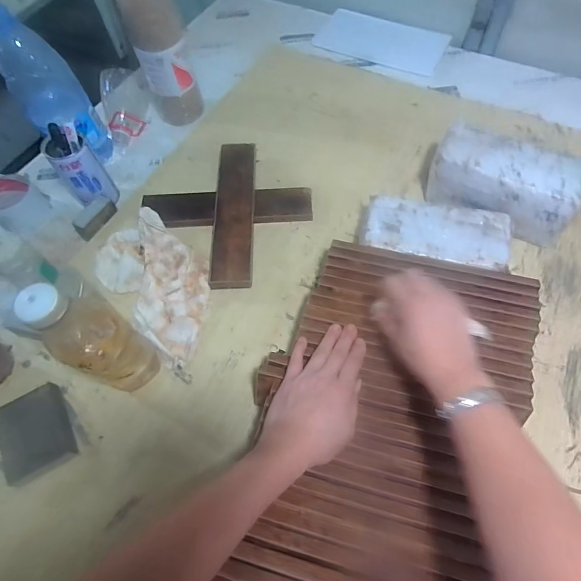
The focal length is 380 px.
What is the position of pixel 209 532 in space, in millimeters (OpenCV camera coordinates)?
(-64, 195, 307)

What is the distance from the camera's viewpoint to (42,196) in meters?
0.677

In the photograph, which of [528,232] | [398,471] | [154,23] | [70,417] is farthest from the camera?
[154,23]

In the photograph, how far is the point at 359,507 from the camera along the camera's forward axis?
1.270 feet

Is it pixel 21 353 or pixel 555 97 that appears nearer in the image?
pixel 21 353

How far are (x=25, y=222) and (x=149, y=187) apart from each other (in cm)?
21.1

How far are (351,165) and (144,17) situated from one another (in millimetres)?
403

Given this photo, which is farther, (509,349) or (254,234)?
(254,234)

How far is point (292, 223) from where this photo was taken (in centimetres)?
63.0

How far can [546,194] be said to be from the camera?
1.682 feet

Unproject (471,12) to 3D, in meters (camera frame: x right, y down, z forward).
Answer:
(0.392, -0.599, 0.819)

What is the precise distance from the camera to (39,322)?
1.108ft

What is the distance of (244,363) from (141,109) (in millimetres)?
604

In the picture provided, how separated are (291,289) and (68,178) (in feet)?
1.276

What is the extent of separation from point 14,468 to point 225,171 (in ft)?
1.652

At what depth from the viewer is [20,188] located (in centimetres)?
71.9

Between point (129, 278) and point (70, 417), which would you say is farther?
point (129, 278)

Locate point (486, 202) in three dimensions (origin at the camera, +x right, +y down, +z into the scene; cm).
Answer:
(29.9, -13.3, 56.9)

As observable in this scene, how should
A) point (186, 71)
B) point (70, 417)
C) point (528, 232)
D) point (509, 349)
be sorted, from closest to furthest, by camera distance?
point (509, 349), point (70, 417), point (528, 232), point (186, 71)

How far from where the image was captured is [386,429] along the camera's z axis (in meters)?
0.421

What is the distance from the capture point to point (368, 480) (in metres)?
0.399

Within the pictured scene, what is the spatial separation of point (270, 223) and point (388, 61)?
53.0 cm

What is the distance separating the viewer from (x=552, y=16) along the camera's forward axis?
0.776 meters
